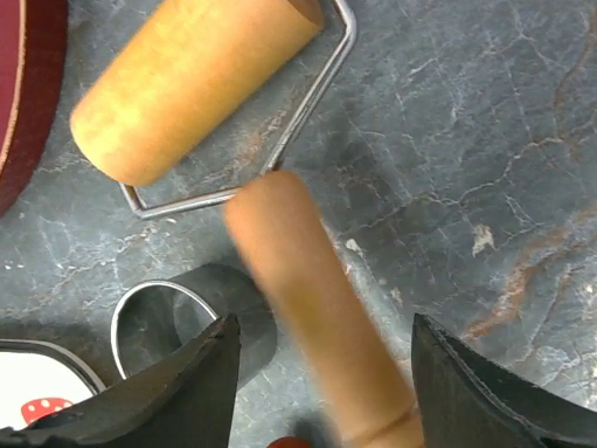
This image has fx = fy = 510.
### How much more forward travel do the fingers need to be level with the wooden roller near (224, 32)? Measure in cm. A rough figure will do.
7

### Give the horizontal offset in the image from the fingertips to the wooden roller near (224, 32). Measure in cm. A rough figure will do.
left: 3

